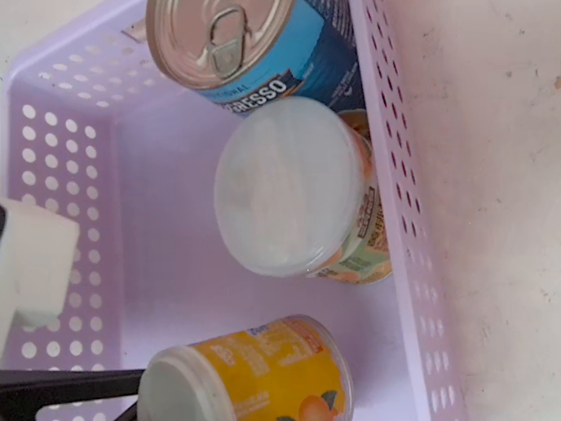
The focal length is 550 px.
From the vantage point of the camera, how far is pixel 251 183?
0.851 ft

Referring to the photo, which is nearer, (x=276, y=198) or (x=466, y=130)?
(x=276, y=198)

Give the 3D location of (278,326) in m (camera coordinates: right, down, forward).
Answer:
(0.001, 0.053, 0.271)

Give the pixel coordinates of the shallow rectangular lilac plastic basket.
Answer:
[435, 341]

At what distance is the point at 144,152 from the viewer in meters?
0.433

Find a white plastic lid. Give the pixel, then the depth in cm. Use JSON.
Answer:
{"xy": [186, 408], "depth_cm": 22.6}

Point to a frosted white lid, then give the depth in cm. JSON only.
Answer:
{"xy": [288, 184], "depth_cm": 24.7}

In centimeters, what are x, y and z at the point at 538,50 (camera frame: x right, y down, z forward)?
(13.8, -8.0, 27.7)

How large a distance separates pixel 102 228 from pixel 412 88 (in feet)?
0.791

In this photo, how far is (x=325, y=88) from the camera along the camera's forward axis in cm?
26.7

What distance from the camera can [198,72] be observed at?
258 millimetres

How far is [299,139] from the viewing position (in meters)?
0.247

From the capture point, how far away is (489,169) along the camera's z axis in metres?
0.281

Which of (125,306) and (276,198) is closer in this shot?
(276,198)

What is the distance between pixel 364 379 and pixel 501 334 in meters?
0.080

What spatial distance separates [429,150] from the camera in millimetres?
302

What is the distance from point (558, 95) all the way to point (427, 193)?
83mm

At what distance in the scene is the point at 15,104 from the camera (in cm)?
39.1

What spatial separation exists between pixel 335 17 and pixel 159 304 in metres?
0.231

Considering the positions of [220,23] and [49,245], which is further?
[220,23]
